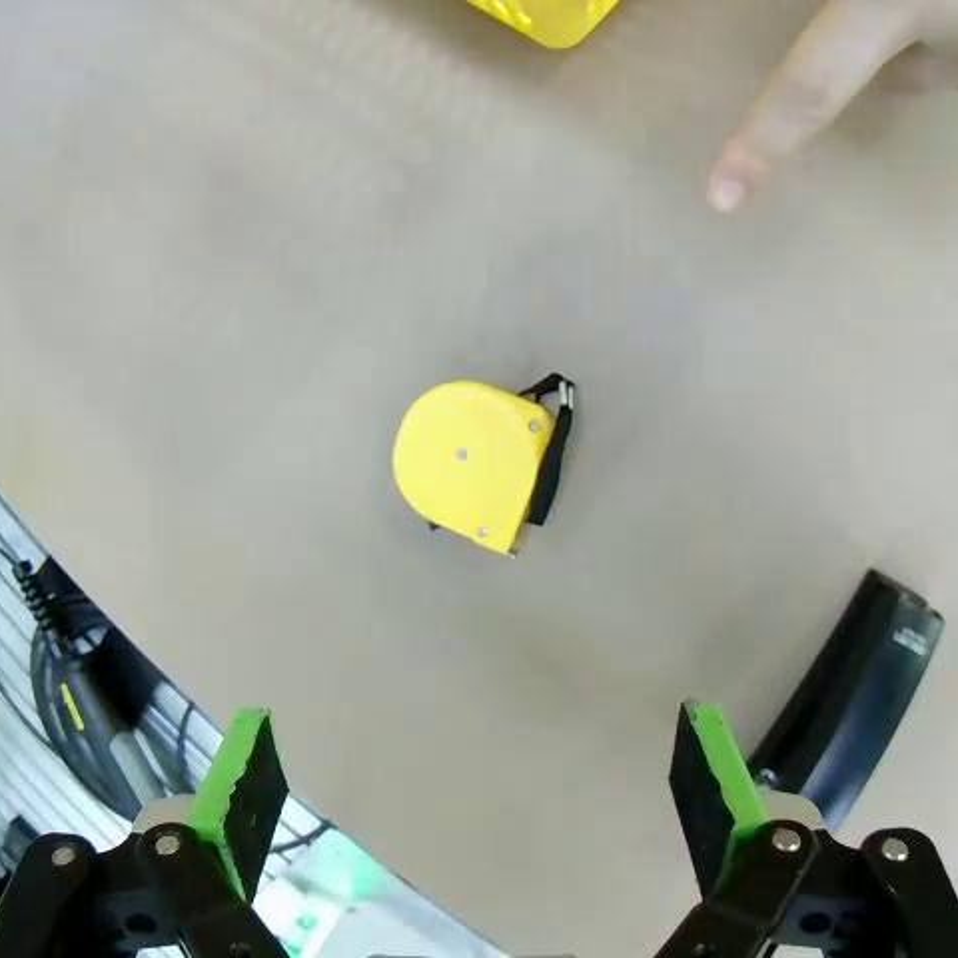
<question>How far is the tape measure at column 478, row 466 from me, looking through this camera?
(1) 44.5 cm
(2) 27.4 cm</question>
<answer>(2) 27.4 cm</answer>
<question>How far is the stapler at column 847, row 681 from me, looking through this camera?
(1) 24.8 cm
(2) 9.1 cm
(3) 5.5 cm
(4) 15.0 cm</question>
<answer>(1) 24.8 cm</answer>
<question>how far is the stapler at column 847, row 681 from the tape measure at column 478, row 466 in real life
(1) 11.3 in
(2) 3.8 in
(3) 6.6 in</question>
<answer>(3) 6.6 in</answer>
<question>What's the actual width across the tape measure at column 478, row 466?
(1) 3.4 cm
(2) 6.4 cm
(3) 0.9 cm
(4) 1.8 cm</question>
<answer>(2) 6.4 cm</answer>
